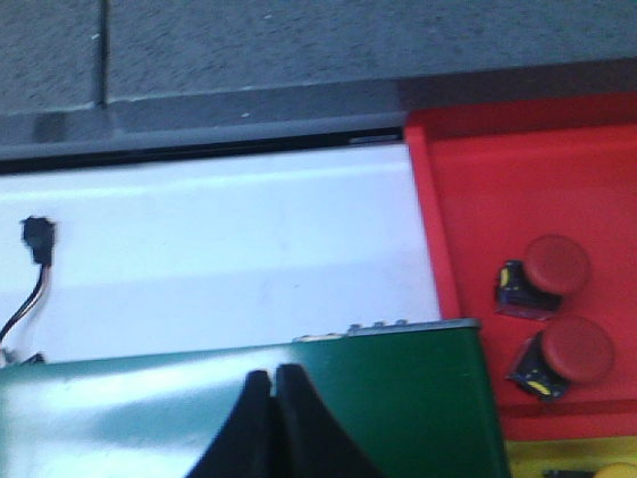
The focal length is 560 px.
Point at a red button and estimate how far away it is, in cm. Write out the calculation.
Pixel: (577, 349)
Endpoints: (542, 349), (613, 349)
Size in pixels = 613 - 542 = 71 px
True size ≈ 3.8 cm
Depth = focal length × true size / size in pixels = 560 × 3.8 / 71 = 30.0 cm
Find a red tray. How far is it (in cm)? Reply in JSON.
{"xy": [512, 173], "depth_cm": 43.8}
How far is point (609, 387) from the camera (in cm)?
37.6
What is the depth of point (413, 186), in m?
0.440
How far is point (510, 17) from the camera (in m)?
0.376
